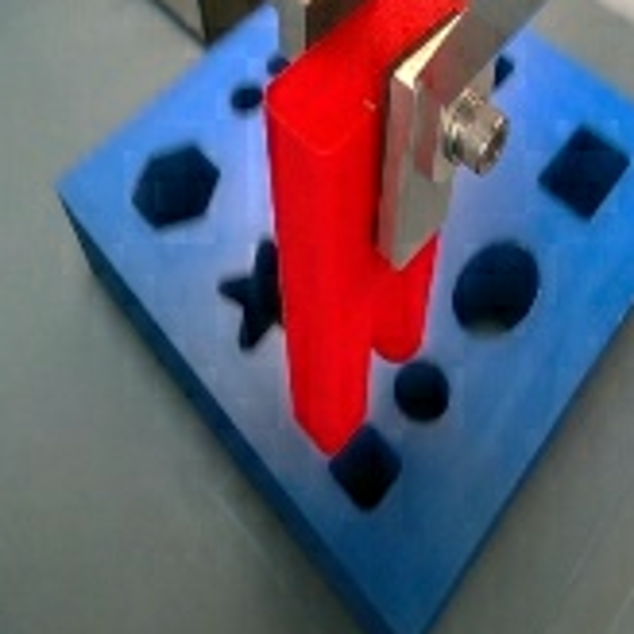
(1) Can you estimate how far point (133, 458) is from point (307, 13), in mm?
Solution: 207 mm.
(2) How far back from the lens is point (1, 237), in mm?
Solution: 347 mm.
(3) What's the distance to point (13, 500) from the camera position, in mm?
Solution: 281 mm.
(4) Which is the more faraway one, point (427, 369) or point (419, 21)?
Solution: Point (427, 369).
